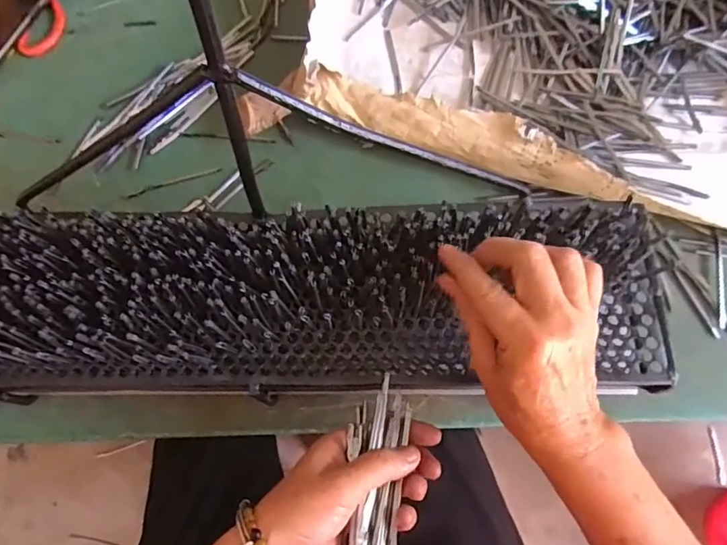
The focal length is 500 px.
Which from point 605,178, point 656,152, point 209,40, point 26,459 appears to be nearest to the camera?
point 209,40

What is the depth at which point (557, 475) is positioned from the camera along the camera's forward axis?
0.952 feet

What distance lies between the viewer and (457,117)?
492 millimetres

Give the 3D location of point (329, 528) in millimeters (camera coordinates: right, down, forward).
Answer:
(-21, 154, 294)

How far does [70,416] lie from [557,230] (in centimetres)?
42.3

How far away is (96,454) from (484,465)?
834 mm

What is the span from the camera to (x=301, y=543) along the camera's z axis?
287 mm

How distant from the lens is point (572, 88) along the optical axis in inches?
21.32

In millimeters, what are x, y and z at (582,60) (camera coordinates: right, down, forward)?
(232, -225, 563)

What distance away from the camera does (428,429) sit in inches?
13.66

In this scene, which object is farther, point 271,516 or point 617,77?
point 617,77

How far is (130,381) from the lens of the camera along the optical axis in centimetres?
36.1

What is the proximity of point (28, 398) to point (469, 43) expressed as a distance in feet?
1.874

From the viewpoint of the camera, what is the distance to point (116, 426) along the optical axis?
43.0cm

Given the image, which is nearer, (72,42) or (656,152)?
(656,152)

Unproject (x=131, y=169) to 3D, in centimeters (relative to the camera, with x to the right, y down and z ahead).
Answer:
(-24.6, -10.8, 51.9)

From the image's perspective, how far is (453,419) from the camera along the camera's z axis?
1.436ft

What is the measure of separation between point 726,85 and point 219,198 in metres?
0.535

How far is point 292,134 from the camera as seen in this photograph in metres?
0.532

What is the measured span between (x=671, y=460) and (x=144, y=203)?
1067 mm

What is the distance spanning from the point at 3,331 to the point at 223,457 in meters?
0.223

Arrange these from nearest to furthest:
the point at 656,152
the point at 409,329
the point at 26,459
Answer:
the point at 409,329
the point at 656,152
the point at 26,459

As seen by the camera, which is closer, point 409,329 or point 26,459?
point 409,329
